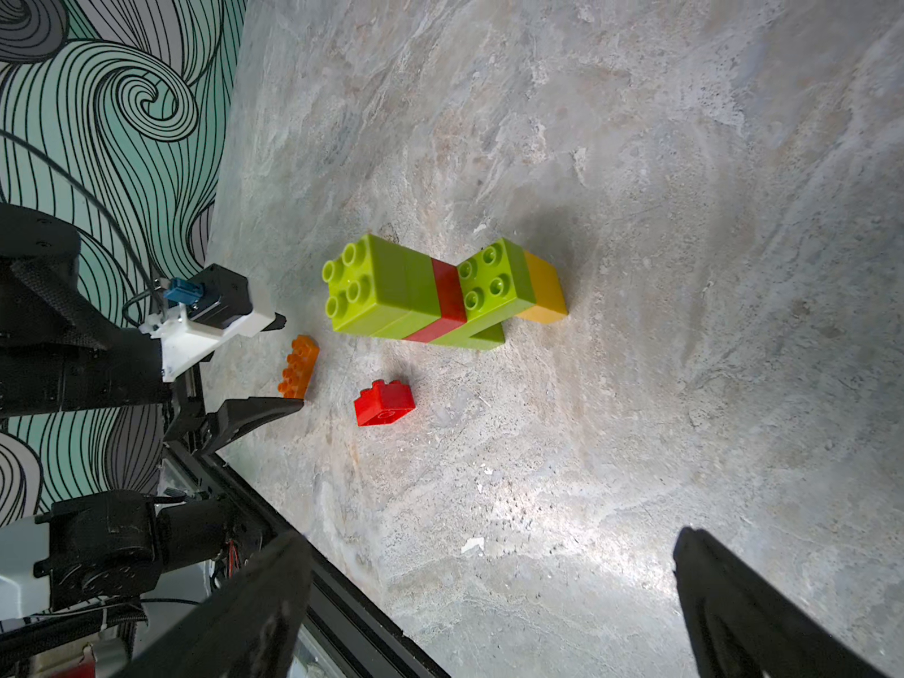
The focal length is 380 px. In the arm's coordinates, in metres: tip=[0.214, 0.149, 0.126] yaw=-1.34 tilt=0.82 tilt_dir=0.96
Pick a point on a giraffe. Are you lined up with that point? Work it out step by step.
Giraffe: pixel (437, 294)
Where the gripper would land if lowered vertically: (630, 465)
Error right in the picture ~ -0.069 m
Error up in the picture ~ 0.080 m
Picture right, in the arm's axes = (cos(yaw), sin(yaw)) = (cos(-1.34), sin(-1.34)) = (0.229, -0.973)
Picture up, in the arm's axes = (-sin(yaw), cos(yaw)) = (0.973, 0.229)
Move = error right * picture right + error up * picture up = -0.069 * (0.229, -0.973) + 0.080 * (0.973, 0.229) = (0.062, 0.085) m
New position = tip + move = (0.214, 0.149) + (0.062, 0.085) = (0.276, 0.234) m
Distance to move = sqrt(0.062**2 + 0.085**2) = 0.105 m
Lined up (within 0.02 m)? 0.105 >= 0.02, so no
